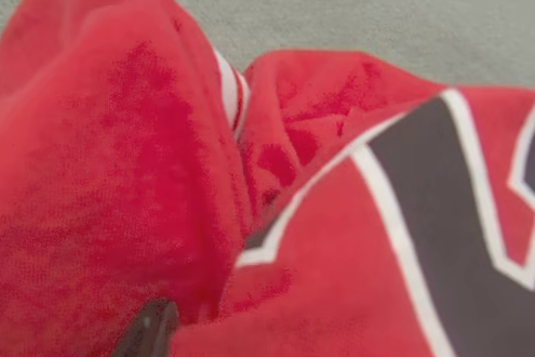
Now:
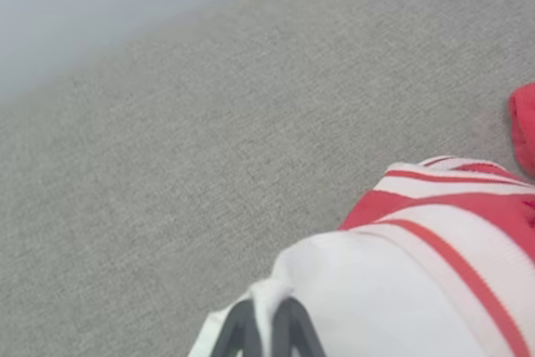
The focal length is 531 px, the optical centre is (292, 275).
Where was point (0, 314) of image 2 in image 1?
out of view
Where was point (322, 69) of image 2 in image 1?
out of view
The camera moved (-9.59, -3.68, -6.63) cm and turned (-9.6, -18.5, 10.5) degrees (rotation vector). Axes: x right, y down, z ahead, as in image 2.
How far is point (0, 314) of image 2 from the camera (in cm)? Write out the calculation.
Same point in image 1: out of view, so can't triangulate
Depth ≈ 25.7 cm
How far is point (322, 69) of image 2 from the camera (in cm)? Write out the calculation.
Same point in image 1: out of view, so can't triangulate
Depth ≈ 31.4 cm
